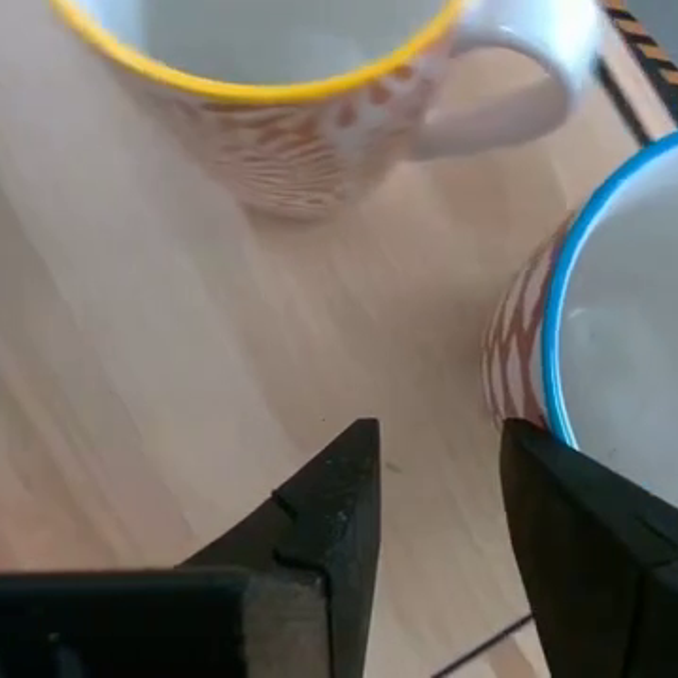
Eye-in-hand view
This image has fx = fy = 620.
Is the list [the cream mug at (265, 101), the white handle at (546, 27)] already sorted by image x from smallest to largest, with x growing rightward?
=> yes
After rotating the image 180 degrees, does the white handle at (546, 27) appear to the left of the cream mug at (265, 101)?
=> yes
